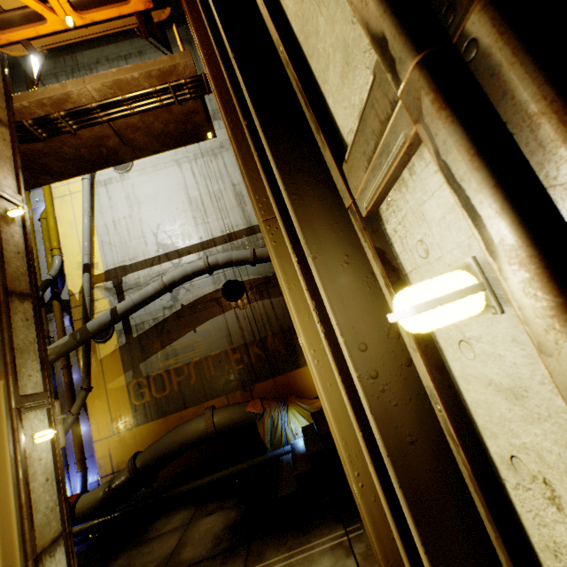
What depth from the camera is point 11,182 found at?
170 inches

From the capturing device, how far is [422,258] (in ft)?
2.64

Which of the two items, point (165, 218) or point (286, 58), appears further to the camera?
point (165, 218)

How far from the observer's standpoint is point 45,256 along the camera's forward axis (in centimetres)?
1050

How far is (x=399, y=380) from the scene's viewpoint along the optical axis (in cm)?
102

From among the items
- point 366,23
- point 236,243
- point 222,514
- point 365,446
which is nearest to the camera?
point 366,23

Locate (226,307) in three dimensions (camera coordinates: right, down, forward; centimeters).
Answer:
(-201, 86, 998)

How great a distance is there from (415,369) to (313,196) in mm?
788

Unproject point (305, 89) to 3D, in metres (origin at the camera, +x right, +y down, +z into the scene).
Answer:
(0.09, -0.77, 1.12)

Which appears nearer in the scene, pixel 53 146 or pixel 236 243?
pixel 53 146

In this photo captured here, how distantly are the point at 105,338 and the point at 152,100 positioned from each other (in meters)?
7.61

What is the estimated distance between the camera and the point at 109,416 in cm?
912

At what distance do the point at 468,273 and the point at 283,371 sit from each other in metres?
9.32

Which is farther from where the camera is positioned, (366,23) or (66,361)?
(66,361)

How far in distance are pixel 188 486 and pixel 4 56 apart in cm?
983

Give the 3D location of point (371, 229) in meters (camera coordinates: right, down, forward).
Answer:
(0.30, -0.19, 0.98)

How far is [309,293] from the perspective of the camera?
154 centimetres

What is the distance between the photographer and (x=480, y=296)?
0.61 metres

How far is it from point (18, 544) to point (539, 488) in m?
4.34

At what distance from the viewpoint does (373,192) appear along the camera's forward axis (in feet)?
2.82

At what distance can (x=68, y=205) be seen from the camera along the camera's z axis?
10.9 metres

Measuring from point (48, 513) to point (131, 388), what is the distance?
6.57 meters

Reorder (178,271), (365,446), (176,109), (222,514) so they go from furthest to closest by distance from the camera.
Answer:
(178,271), (176,109), (222,514), (365,446)
